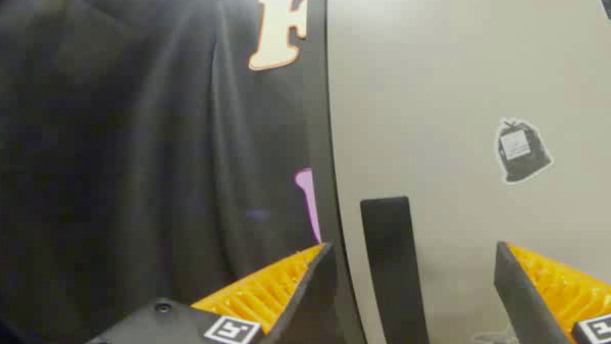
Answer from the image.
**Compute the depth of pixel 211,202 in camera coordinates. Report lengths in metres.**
approximately 0.936 meters

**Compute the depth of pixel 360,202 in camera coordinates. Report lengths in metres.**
approximately 0.225 meters

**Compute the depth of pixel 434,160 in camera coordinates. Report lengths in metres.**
approximately 0.210 meters

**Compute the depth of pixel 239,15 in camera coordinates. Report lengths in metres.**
approximately 1.013 meters

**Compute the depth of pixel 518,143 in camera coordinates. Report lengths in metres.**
approximately 0.192 meters

